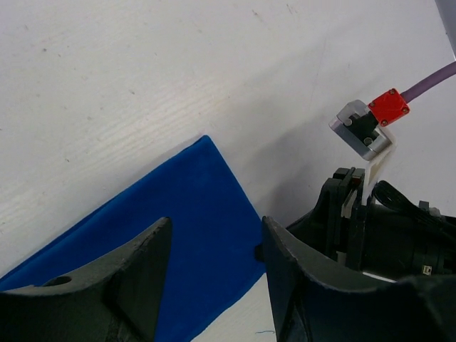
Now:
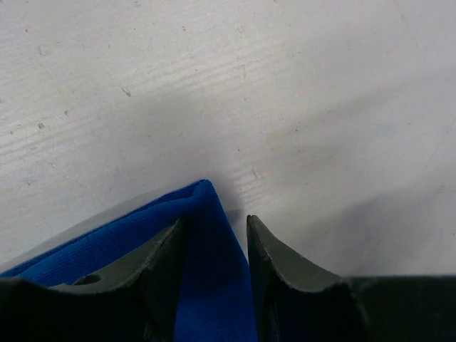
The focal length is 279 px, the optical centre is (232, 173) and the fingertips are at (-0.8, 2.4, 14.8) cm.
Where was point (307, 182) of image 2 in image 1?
[244, 126]
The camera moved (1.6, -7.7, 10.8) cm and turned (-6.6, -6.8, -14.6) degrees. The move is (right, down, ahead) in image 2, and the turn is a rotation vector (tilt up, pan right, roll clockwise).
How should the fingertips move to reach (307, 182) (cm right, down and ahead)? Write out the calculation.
In image 1: (244, 126)
Lens distortion: small
With the camera's turn undone = (244, 126) rotated by (6.6, 6.8, 14.6) degrees = (294, 101)
Disparity in y = 101 - 182 = -81 px
Pixels from centre = 101 - 173 = -72 px
Depth = (focal length · move down - pixels from centre · move ahead) / disparity = (279 · (-7.7) - (-72) · 10.8) / (-81) = (-2148.3 - (-777.6)) / (-81) = -1370.7 / (-81) = 16.9 cm
Right of the camera = (x - centre x) · depth / focal length = (307 - 232) · 16.9 / 279 = 4.5 cm
Down from the camera = (y - centre y) · depth / focal length = (182 - 173) · 16.9 / 279 = 0.5 cm
Offset = (right, down, depth) - fingertips = (4.5, 0.5, 16.9) - (-0.8, 2.4, 14.8) = (5.3, -1.9, 2.1) cm
Would closing now pinch that exact spot? no
